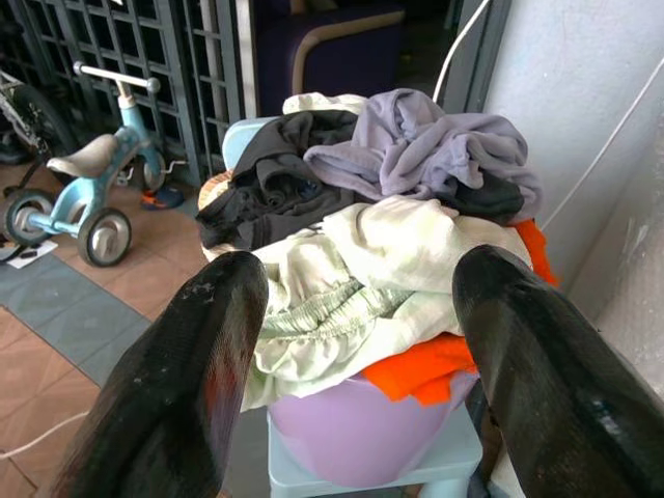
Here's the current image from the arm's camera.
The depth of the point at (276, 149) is 386 mm.
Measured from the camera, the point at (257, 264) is 102 mm away.
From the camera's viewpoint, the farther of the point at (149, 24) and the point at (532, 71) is the point at (149, 24).
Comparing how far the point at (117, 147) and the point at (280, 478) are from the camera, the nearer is the point at (280, 478).
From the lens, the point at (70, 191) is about 1262 mm away.
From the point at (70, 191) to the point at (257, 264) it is 1406 mm.
